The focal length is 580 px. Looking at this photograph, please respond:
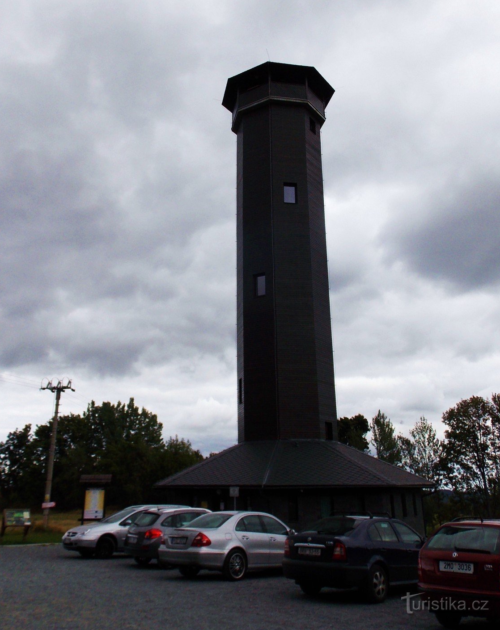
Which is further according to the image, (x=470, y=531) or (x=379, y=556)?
(x=379, y=556)

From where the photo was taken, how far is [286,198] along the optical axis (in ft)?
98.0

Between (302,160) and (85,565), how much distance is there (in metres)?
23.0

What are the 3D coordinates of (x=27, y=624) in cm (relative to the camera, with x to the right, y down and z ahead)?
(-280, 391, 720)

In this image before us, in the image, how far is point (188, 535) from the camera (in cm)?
1217

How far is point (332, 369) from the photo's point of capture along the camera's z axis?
2867 cm

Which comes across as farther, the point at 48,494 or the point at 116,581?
the point at 48,494

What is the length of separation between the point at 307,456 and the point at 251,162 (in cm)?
1596

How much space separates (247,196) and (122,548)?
19.7 m

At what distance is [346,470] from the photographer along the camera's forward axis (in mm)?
23521

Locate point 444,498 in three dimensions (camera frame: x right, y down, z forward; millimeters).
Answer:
(19594, 18542, 57354)

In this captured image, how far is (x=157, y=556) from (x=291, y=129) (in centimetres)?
2419

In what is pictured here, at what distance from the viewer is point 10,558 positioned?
16.4 metres

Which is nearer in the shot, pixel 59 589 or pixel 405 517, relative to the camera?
pixel 59 589

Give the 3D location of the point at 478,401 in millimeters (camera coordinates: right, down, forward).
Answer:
(21723, 8252, 54196)

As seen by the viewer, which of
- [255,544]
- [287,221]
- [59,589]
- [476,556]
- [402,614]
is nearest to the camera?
[476,556]

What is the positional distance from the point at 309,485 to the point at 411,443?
3989 cm

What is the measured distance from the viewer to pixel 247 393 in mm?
27765

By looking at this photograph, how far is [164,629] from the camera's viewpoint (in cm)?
698

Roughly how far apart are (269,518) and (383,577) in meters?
4.24

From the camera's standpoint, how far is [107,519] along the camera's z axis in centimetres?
1756

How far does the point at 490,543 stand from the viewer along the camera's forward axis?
278 inches

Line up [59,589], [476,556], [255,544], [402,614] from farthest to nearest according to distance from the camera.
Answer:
1. [255,544]
2. [59,589]
3. [402,614]
4. [476,556]
